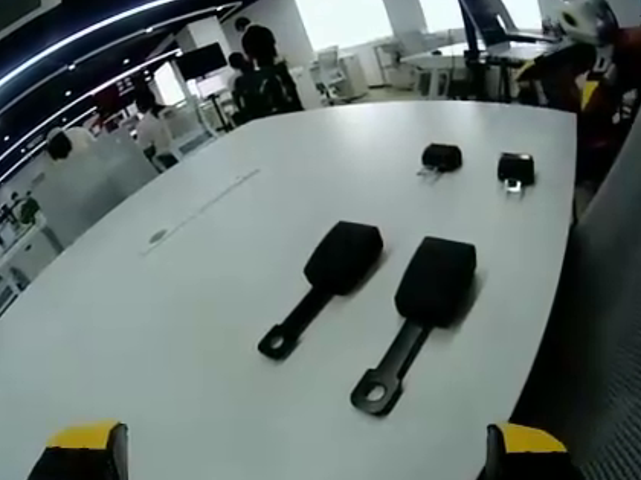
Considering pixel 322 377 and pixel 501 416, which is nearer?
pixel 501 416

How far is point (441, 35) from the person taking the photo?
3.19 meters

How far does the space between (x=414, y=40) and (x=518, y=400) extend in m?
4.36

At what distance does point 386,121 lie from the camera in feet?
2.24

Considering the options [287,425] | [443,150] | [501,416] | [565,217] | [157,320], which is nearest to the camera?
[501,416]

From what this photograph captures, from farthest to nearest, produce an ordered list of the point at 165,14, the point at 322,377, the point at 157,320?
1. the point at 165,14
2. the point at 157,320
3. the point at 322,377

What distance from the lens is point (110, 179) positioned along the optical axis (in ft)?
3.54

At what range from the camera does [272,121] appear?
103.6 centimetres

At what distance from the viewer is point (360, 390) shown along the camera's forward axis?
0.699 feet

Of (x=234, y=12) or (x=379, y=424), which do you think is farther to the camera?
(x=234, y=12)

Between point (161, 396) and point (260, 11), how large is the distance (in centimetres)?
600.6

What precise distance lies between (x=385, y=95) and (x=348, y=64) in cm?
74.2

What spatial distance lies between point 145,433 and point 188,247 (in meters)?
0.31

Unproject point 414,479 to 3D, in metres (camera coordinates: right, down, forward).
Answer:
(0.061, 0.146, 0.154)

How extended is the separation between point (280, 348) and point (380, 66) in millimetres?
4561

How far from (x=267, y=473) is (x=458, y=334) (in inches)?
7.01

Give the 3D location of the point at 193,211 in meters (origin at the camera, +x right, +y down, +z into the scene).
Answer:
(-0.251, -0.060, 0.605)

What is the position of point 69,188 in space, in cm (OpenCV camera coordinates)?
(-98.6, -23.2, 99.1)

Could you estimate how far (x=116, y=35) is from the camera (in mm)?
3748

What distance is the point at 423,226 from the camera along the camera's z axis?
0.35 meters

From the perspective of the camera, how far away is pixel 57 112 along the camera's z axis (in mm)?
4232

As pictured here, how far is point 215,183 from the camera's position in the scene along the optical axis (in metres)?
0.69

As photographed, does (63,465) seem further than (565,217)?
No
